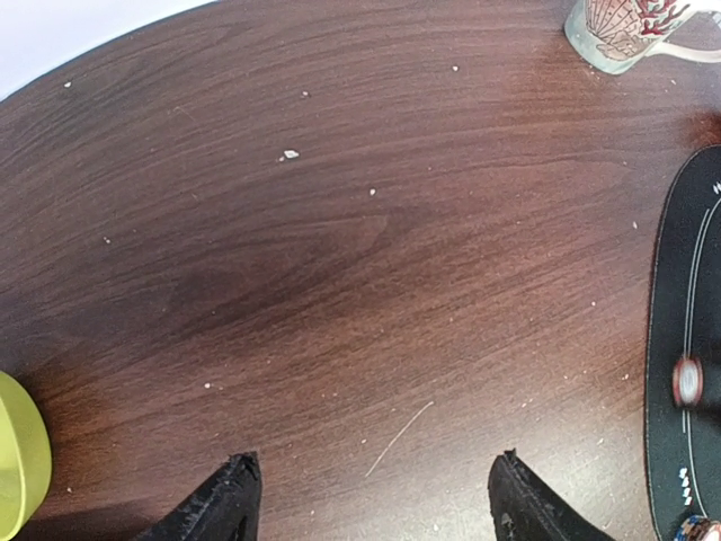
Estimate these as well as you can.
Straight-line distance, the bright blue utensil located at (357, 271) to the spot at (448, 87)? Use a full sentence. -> I can't answer that: there isn't a bright blue utensil in the photo.
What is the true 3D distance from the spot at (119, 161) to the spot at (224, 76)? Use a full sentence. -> The 3D distance between the spot at (119, 161) and the spot at (224, 76) comes to 9.3 centimeters.
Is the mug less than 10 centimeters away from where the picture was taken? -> No
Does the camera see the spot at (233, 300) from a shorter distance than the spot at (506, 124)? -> Yes
